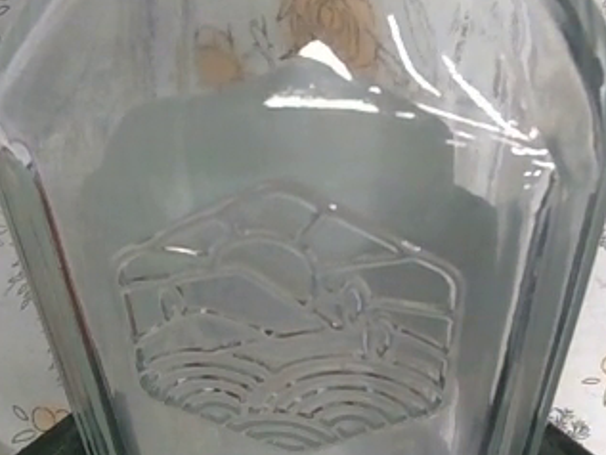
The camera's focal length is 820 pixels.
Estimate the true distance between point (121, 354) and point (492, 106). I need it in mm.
Around 46 millimetres, point to point.
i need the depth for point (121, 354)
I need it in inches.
Estimated at 3.5 inches.
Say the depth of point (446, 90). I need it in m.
Looks like 0.072 metres.
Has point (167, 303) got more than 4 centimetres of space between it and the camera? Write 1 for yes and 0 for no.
1
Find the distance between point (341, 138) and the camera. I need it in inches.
Point (341, 138) sits about 2.8 inches away.
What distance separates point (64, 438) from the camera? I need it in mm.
That's 113 millimetres.
